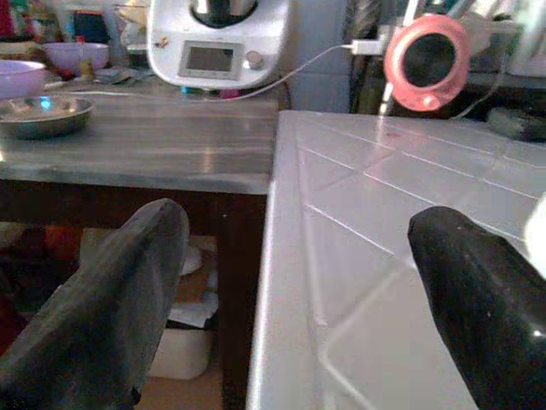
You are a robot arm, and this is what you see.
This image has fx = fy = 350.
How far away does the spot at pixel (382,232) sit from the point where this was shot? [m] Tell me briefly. Close to 0.285 m.
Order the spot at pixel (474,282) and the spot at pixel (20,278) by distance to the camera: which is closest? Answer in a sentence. The nearer one is the spot at pixel (474,282).
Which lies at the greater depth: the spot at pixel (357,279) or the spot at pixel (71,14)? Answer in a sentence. It's the spot at pixel (71,14).
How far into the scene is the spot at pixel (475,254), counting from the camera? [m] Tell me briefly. Approximately 0.073 m.
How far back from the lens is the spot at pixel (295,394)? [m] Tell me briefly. Approximately 0.163 m.
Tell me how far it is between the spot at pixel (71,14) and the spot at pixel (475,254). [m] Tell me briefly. Around 1.100 m, point to point.
